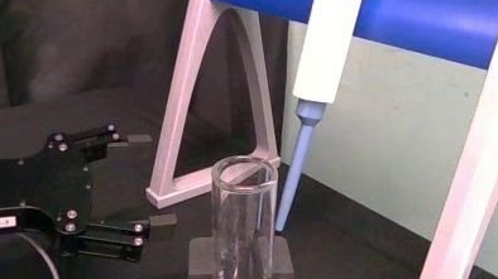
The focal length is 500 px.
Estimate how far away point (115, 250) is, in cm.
32.1
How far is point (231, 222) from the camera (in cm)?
13.8
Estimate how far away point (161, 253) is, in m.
0.440
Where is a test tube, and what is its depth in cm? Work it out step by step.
Location: (244, 179)
Edges: (215, 255), (271, 255)
Span in the image = 271 - 215 = 56 px
Actual span: about 1.6 cm
Distance from the camera = focal length * actual span / span in the image = 500 * 1.6 / 56 = 14.3 cm
